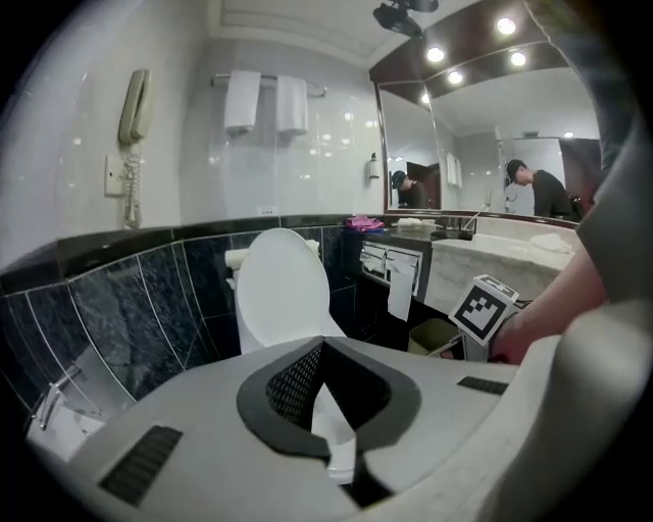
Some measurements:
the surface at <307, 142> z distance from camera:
27.5 in.
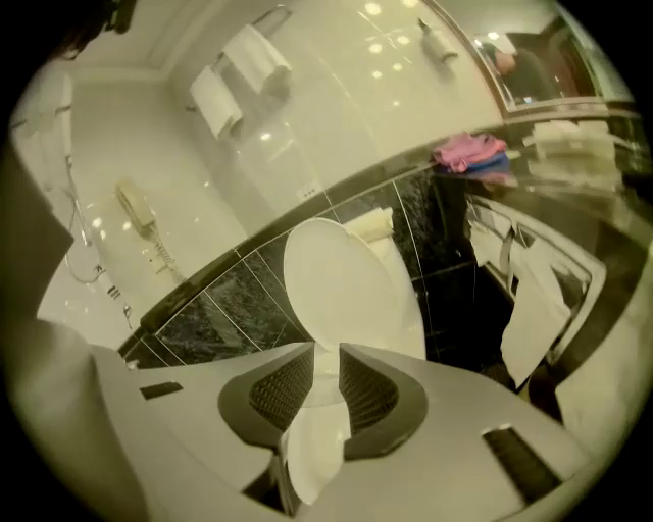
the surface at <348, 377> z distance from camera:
3.5 in.
